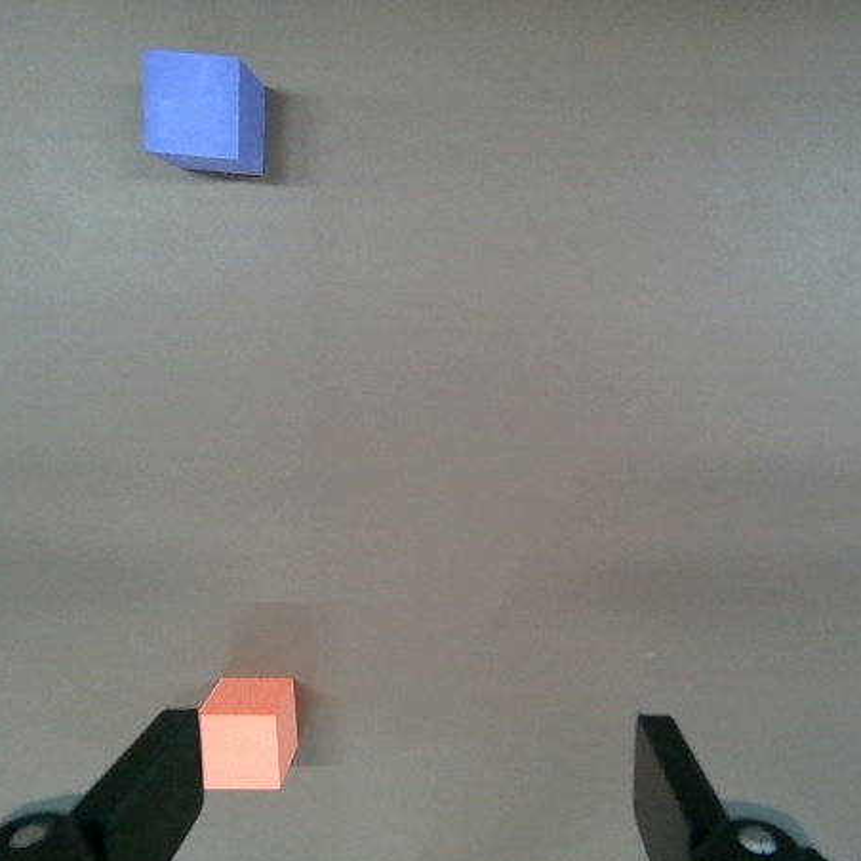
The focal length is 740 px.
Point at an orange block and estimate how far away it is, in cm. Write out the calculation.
Position in the image: (246, 719)
Endpoints: (247, 679), (247, 789)
Span in the image = 789 − 679 = 110 px
Actual span ≈ 8.3 cm
Distance from the camera = focal length × actual span ÷ span in the image = 740 × 8.3 ÷ 110 = 55.8 cm
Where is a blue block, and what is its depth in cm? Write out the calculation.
Position in the image: (204, 100)
Endpoints: (143, 112), (265, 112)
Span in the image = 265 − 143 = 122 px
Actual span ≈ 7.9 cm
Distance from the camera = focal length × actual span ÷ span in the image = 740 × 7.9 ÷ 122 = 47.9 cm
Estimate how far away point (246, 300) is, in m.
0.539
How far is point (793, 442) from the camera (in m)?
0.570
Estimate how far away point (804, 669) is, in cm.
60.9
